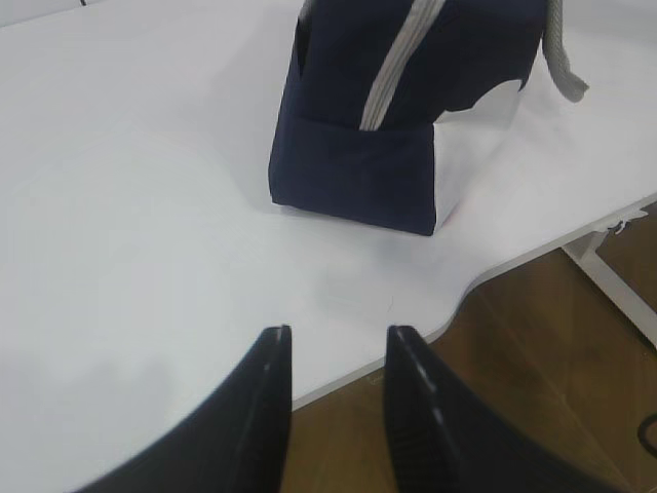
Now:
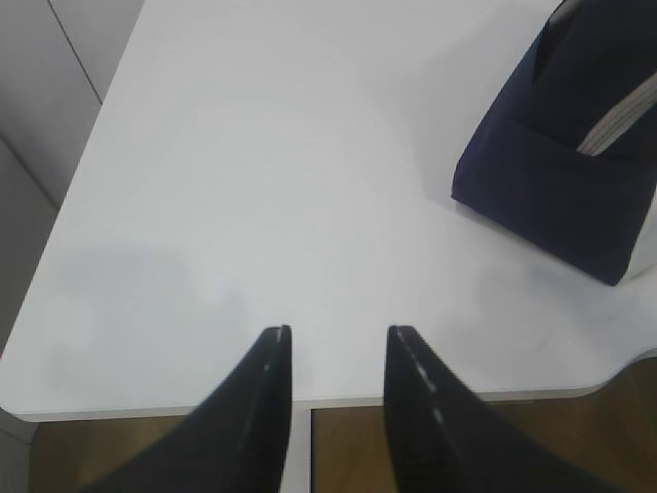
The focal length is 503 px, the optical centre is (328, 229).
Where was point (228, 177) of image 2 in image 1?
[31, 252]
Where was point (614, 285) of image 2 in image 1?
[430, 234]
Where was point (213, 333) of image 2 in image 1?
[63, 426]
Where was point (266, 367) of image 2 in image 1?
on the gripper
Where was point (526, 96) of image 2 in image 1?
[300, 91]
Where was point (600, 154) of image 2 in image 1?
[379, 127]
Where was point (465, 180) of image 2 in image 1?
[280, 183]
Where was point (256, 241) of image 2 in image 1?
[84, 311]
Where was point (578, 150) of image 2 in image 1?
[361, 129]
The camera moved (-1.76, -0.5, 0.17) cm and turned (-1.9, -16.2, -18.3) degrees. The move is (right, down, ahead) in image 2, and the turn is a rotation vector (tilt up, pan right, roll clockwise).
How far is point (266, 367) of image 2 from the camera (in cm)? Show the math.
Match in image 1: it moves with the camera, so can't triangulate
Depth: about 9.4 cm
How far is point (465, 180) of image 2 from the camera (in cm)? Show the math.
Match in image 1: (280, 183)
Lens distortion: small
With the camera's turn undone = (280, 183) rotated by (1.9, 16.2, 18.3) degrees = (441, 175)
Parallax in x = 441 - 465 = -24 px
Pixels from centre = 441 - 328 = 113 px
Depth = (focal length * move right - pixels from centre * move ahead) / parallax = (503 * (-1.76) - 113 * 0.17) / (-24) = (-885.28 - 19.21) / (-24) = -904.49 / (-24) = 37.7 cm
